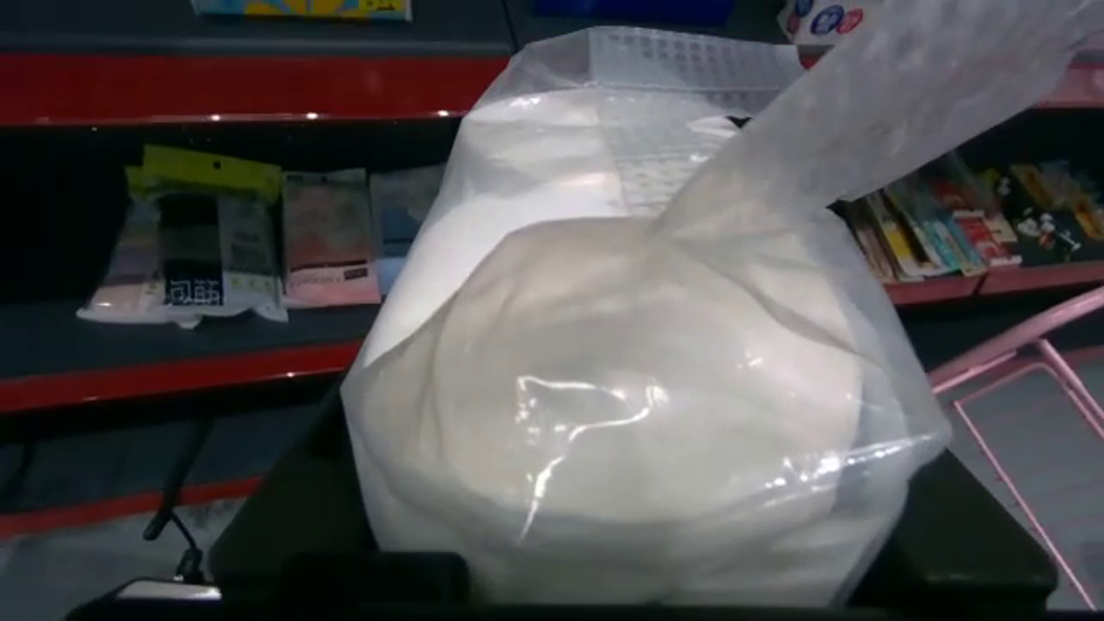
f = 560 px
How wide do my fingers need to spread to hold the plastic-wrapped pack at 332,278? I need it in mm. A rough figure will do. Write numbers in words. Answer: one hundred twelve millimetres
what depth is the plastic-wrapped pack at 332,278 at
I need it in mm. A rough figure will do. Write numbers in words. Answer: seven hundred one millimetres
